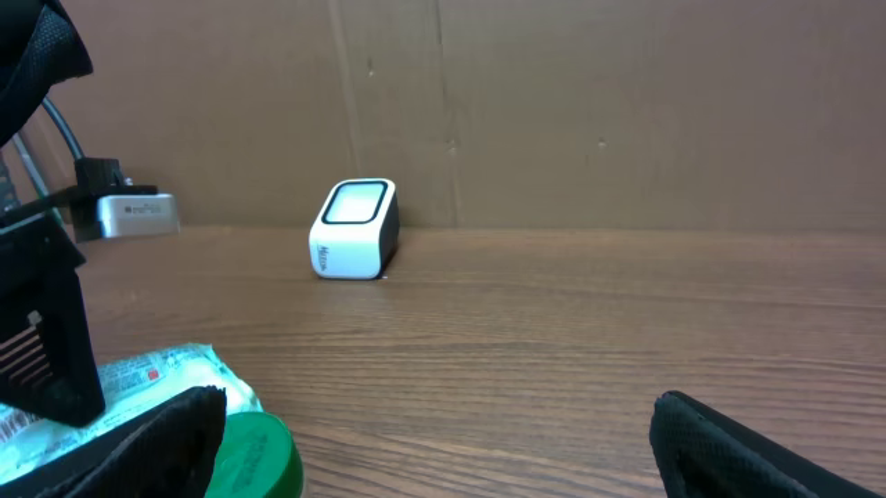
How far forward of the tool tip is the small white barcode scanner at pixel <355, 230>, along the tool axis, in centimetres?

41.0 centimetres

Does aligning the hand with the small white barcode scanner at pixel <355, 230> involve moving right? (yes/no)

no

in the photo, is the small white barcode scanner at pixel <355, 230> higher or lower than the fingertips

higher

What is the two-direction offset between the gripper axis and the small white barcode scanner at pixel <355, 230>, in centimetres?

10.0 centimetres left / 12.7 centimetres down

